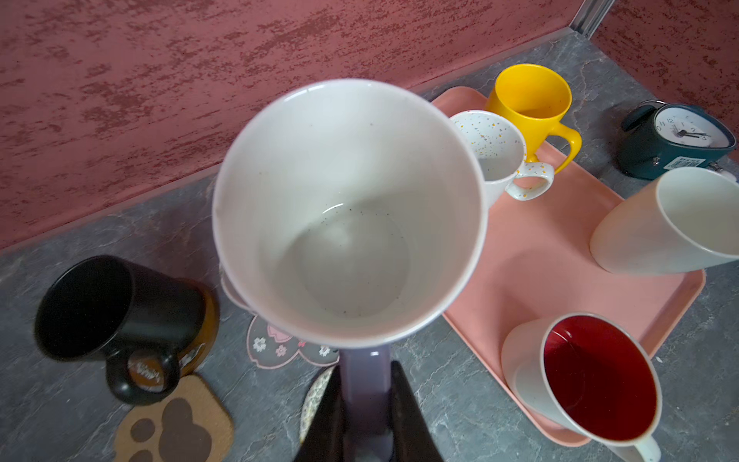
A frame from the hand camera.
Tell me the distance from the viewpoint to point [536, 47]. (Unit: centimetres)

46.1 cm.

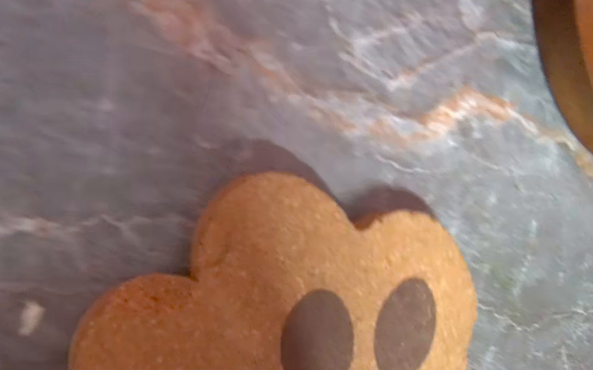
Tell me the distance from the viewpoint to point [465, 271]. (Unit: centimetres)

13.1 cm.

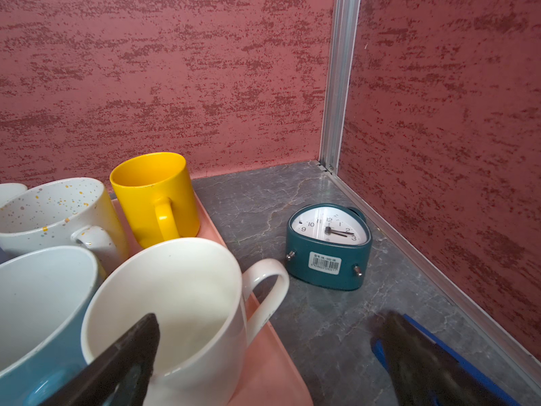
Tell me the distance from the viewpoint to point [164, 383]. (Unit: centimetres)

9.8 cm.

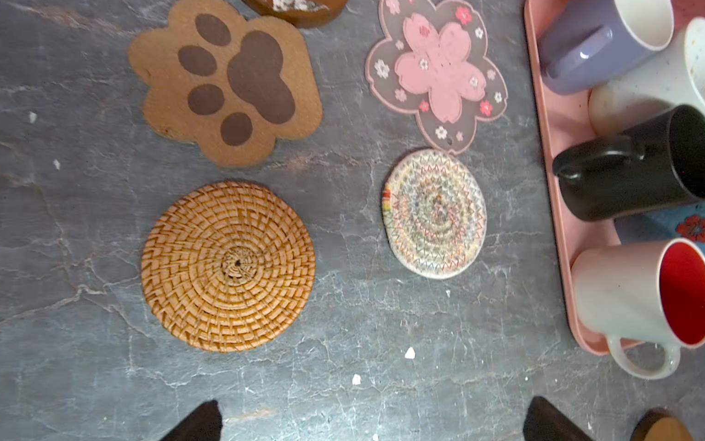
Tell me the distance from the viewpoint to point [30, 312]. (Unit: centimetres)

18.6 cm.

